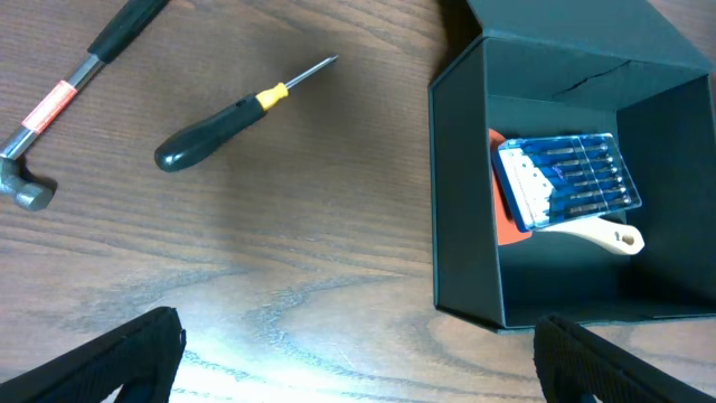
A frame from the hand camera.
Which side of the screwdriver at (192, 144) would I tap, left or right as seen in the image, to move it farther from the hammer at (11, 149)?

left

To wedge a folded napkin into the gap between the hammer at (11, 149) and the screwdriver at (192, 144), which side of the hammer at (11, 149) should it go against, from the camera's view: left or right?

right

